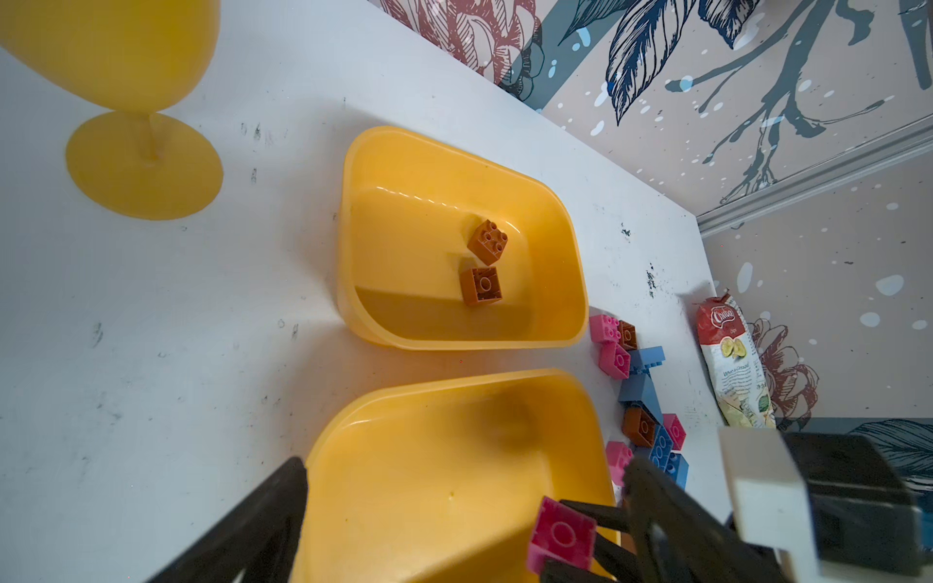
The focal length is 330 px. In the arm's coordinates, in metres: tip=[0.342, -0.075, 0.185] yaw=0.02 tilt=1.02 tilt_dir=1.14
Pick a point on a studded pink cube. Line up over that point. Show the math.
Studded pink cube: at (565, 529)
Spot straight below the gripper: (324, 451)
Gap right in the picture ≈ 0.111 m
Gap up in the picture ≈ -0.037 m
Picture right, in the arm's axes = (cos(yaw), sin(yaw)) = (cos(0.02), sin(0.02)) = (1.000, 0.020)
Picture up, in the arm's axes = (-sin(yaw), cos(yaw)) = (-0.020, 1.000)
Move = gap right · picture right + gap up · picture up = 0.111 · (1.000, 0.020) + (-0.037) · (-0.020, 1.000) = (0.112, -0.035) m
Goal = tip + move = (0.342, -0.075) + (0.112, -0.035) = (0.454, -0.110) m
Distance to move = √(0.112² + (-0.035)²) = 0.117 m
Already lined up (within 0.02 m)? 0.117 ≥ 0.02, so no
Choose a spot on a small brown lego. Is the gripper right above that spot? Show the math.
Small brown lego: at (487, 241)
Spot straight below the gripper: (324, 451)
Gap right in the picture ≈ 0.125 m
Gap up in the picture ≈ 0.178 m
Picture right, in the arm's axes = (cos(yaw), sin(yaw)) = (cos(0.02), sin(0.02)) = (1.000, 0.020)
Picture up, in the arm's axes = (-sin(yaw), cos(yaw)) = (-0.020, 1.000)
Move = gap right · picture right + gap up · picture up = 0.125 · (1.000, 0.020) + 0.178 · (-0.020, 1.000) = (0.121, 0.180) m
Goal = tip + move = (0.342, -0.075) + (0.121, 0.180) = (0.463, 0.105) m
Distance to move = √(0.121² + 0.180²) = 0.217 m
Lined up (within 0.02 m)? 0.217 ≥ 0.02, so no
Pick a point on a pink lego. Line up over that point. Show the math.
Pink lego: at (613, 357)
Spot straight below the gripper: (324, 451)
Gap right in the picture ≈ 0.326 m
Gap up in the picture ≈ 0.092 m
Picture right, in the arm's axes = (cos(yaw), sin(yaw)) = (cos(0.02), sin(0.02)) = (1.000, 0.020)
Picture up, in the arm's axes = (-sin(yaw), cos(yaw)) = (-0.020, 1.000)
Move = gap right · picture right + gap up · picture up = 0.326 · (1.000, 0.020) + 0.092 · (-0.020, 1.000) = (0.324, 0.099) m
Goal = tip + move = (0.342, -0.075) + (0.324, 0.099) = (0.666, 0.024) m
Distance to move = √(0.324² + 0.099²) = 0.339 m
Already lined up (within 0.02 m)? 0.339 ≥ 0.02, so no
